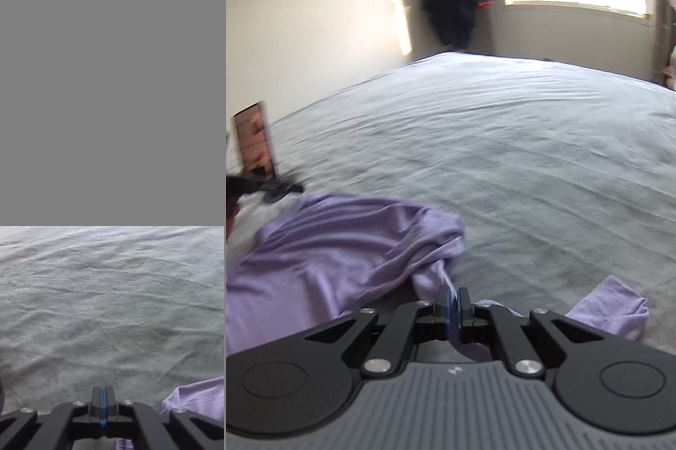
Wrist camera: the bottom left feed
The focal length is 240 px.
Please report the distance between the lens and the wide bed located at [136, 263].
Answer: It's about 36.8 cm away.
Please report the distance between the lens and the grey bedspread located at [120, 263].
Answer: It's about 36.6 cm away.
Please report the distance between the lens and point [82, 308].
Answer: It's about 27.4 cm away.
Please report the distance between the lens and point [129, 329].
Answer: It's about 25.1 cm away.
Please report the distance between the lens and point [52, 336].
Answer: It's about 23.8 cm away.
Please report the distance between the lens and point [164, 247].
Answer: It's about 43.3 cm away.
